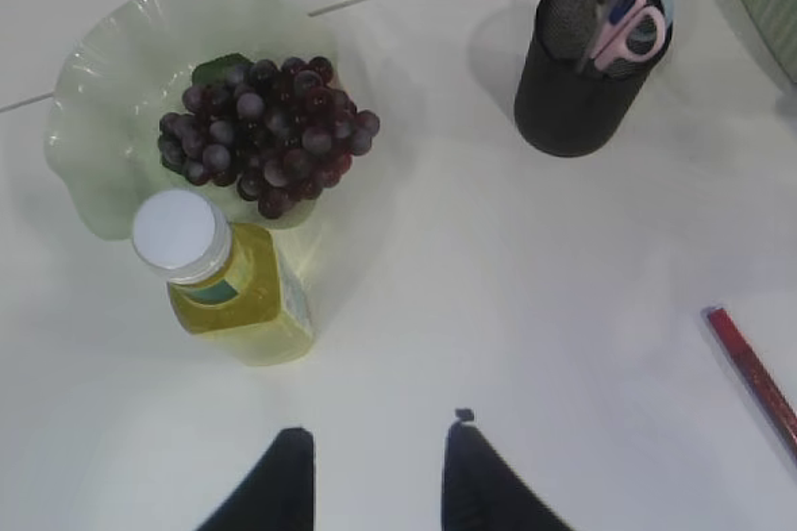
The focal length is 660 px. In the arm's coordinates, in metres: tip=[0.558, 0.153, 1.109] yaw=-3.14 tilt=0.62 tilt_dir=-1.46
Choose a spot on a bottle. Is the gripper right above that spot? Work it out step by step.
Bottle: at (237, 296)
Going straight down, the gripper lands at: (406, 476)
Gap right in the image ≈ -0.086 m
Gap up in the image ≈ 0.090 m
Image right, in the arm's axes = (cos(yaw), sin(yaw)) = (cos(-3.14), sin(-3.14)) = (-1.000, -0.002)
Image up, in the arm's axes = (-sin(yaw), cos(yaw)) = (0.002, -1.000)
Move = gap right × image right + gap up × image up = -0.086 × (-1.000, -0.002) + 0.090 × (0.002, -1.000) = (0.086, -0.090) m
New position = tip + move = (0.558, 0.153) + (0.086, -0.090) = (0.644, 0.063) m
Length of the move = √(0.086² + (-0.090)²) = 0.124 m
Lined up (within 0.02 m)? 0.124 ≥ 0.02, so no
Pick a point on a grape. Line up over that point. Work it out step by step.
Grape: at (315, 138)
Going straight down, the gripper lands at: (406, 476)
Gap right in the image ≈ -0.056 m
Gap up in the image ≈ 0.203 m
Image right, in the arm's axes = (cos(yaw), sin(yaw)) = (cos(-3.14), sin(-3.14)) = (-1.000, -0.002)
Image up, in the arm's axes = (-sin(yaw), cos(yaw)) = (0.002, -1.000)
Move = gap right × image right + gap up × image up = -0.056 × (-1.000, -0.002) + 0.203 × (0.002, -1.000) = (0.056, -0.203) m
New position = tip + move = (0.558, 0.153) + (0.056, -0.203) = (0.614, -0.050) m
Length of the move = √(0.056² + (-0.203)²) = 0.211 m
Already lined up (within 0.02 m)? 0.211 ≥ 0.02, so no
